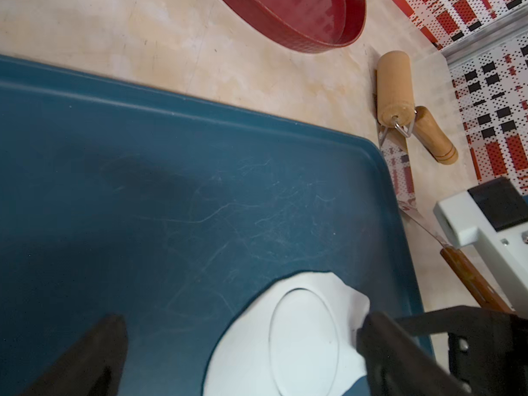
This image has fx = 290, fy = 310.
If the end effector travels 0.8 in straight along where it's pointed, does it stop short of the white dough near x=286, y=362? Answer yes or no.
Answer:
Yes
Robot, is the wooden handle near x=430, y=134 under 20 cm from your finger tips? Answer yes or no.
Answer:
No
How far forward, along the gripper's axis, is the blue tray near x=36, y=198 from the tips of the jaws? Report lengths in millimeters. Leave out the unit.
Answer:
46
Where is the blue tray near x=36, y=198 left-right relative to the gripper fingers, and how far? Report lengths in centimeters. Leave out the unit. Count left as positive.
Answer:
9.0
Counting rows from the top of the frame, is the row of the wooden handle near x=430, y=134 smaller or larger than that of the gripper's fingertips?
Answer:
Smaller
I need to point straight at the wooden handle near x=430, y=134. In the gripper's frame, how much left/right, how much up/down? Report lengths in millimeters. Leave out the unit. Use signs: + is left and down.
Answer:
-257, 53
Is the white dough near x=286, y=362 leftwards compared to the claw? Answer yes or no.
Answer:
No
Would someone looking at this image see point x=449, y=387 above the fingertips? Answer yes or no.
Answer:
No
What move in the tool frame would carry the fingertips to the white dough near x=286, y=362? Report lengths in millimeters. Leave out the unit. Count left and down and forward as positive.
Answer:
-28, 92, 45
